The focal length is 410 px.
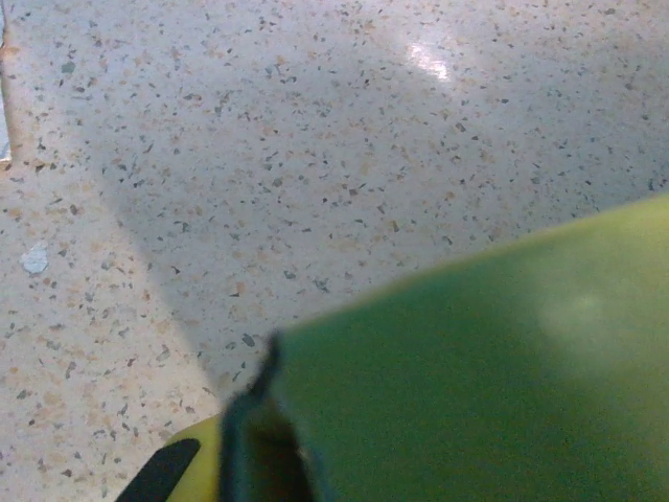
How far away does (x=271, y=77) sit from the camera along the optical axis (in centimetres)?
16.2

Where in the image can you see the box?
(471, 388)

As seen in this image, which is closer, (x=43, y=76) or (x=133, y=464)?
(x=133, y=464)

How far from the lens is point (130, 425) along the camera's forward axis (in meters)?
0.124

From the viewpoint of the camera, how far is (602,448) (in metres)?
0.154

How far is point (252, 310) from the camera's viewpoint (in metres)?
0.140

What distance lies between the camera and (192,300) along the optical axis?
0.136 meters

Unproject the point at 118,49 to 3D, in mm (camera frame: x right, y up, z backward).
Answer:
(-81, 75, -151)

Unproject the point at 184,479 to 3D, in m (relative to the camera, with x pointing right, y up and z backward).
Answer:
(-0.020, -0.031, -0.054)

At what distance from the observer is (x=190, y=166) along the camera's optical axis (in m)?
0.147

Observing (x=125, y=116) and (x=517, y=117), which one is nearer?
(x=125, y=116)

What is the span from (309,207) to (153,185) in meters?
0.056

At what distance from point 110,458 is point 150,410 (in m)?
0.017

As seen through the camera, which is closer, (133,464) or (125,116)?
(133,464)

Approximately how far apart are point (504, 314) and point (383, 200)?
67mm

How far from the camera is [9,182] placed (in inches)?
5.24

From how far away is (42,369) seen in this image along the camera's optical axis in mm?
123

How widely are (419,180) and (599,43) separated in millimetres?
132
